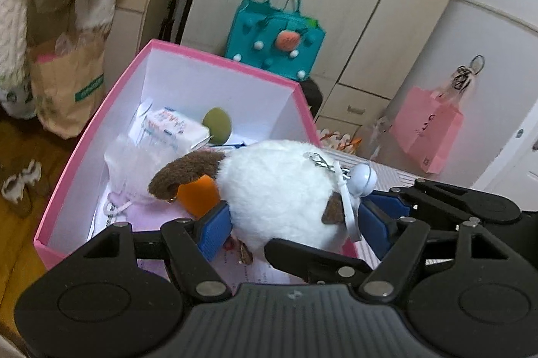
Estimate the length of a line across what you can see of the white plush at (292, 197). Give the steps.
Physical size ≈ 5.5 cm
Opposite edges: (230, 210), (335, 189)
Size in the image = √((335 − 230)² + (210 − 189)²) = 107 px
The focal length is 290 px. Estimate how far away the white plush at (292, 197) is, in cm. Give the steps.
Distance from the camera = focal length × physical size / size in the image = 290 × 5.5 / 107 = 14.9 cm
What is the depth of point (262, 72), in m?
0.358
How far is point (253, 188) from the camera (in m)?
0.138
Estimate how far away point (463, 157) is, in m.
0.930
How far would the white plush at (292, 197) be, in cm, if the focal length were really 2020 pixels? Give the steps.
Distance from the camera = focal length × physical size / size in the image = 2020 × 5.5 / 107 = 103.8 cm
